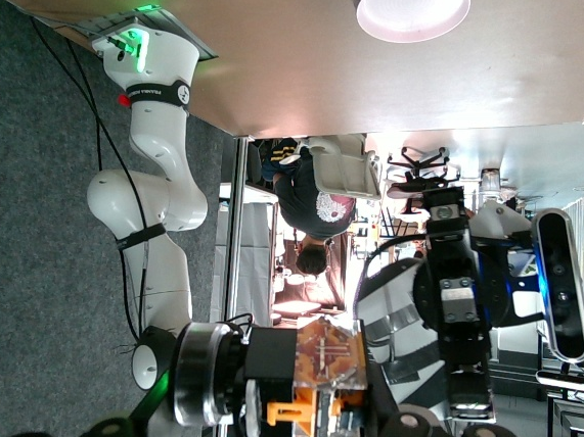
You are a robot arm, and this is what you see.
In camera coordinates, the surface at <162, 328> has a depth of 0.596 m.
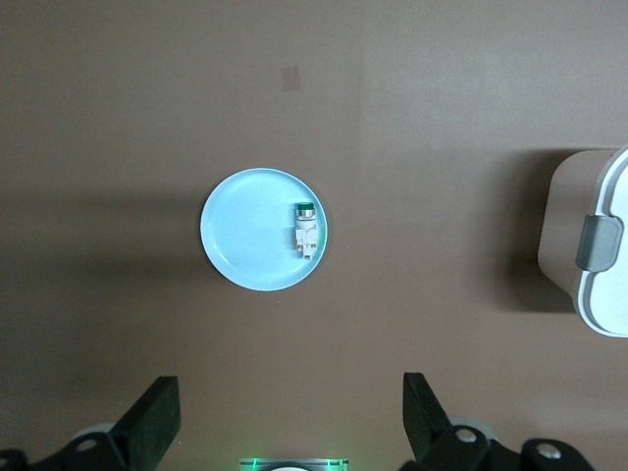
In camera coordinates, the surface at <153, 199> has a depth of 0.560 m.
